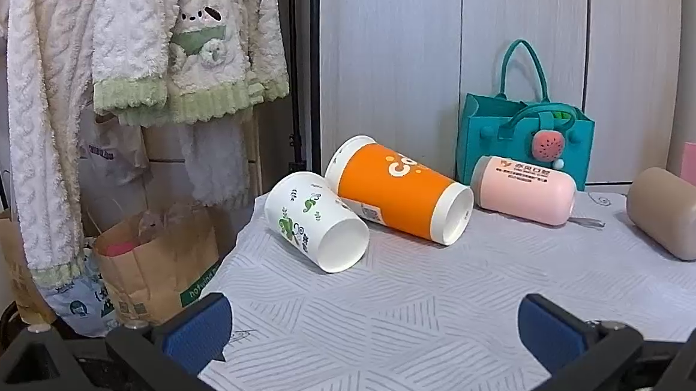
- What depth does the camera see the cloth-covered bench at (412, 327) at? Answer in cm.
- Around 30.8cm.
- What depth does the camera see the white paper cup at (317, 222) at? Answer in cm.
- Around 36.7cm.
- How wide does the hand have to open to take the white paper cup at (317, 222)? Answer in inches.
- Looks like 2.3in.
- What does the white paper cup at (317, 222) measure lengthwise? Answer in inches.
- Looks like 4.0in.
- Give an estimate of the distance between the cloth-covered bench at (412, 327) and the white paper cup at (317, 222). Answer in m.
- Close to 0.118m.
